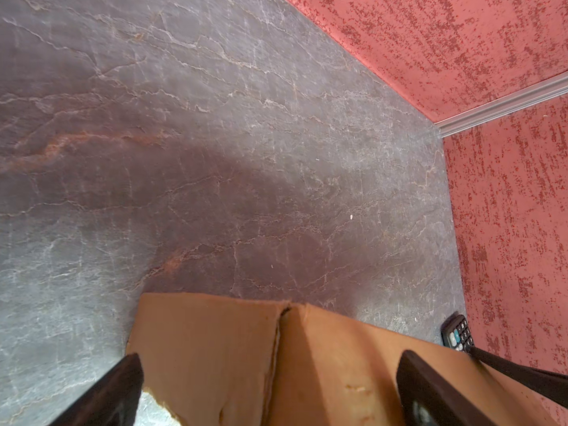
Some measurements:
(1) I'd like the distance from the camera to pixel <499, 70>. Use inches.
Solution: Roughly 23.7 inches.
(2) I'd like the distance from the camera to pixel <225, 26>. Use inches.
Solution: Roughly 11.8 inches.
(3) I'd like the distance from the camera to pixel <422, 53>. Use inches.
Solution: Roughly 21.2 inches.
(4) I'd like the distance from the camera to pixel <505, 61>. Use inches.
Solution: Roughly 22.6 inches.
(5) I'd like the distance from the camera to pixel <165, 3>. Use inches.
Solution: Roughly 10.0 inches.
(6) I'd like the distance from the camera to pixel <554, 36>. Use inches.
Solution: Roughly 20.6 inches.
